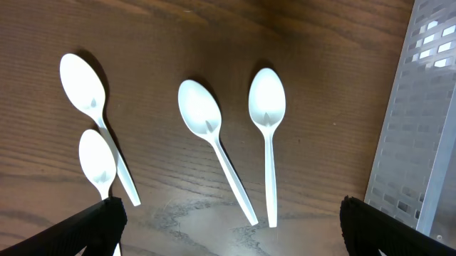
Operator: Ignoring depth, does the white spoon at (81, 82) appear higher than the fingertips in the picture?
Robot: yes
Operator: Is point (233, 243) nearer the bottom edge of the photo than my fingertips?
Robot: yes
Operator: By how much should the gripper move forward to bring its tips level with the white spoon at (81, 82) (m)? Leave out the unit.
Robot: 0.156
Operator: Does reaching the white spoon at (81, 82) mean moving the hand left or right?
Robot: left
